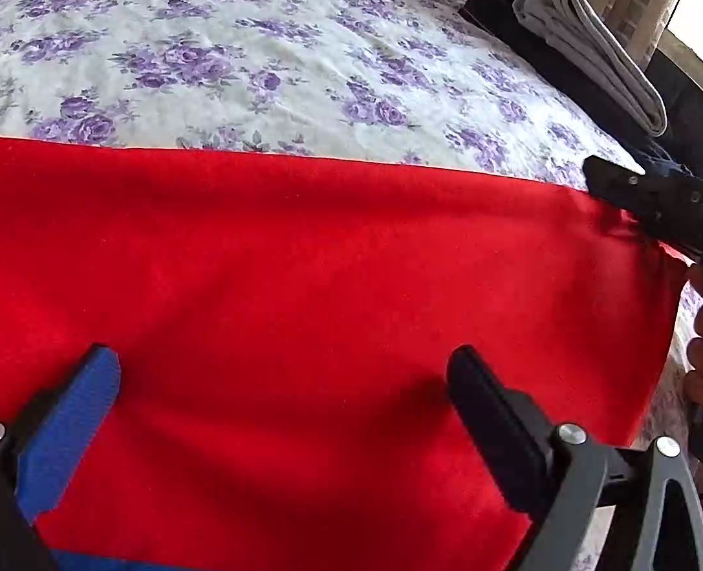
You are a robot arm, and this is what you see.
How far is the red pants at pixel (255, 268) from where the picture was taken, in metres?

0.122 m from the camera.

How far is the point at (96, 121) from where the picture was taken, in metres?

0.139 m from the camera.

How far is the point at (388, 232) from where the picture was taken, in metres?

0.150 m from the camera.

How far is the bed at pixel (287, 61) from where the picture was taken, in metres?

0.215 m from the camera.

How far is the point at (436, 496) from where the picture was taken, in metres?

0.100 m from the camera.

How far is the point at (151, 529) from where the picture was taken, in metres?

0.073 m from the camera.

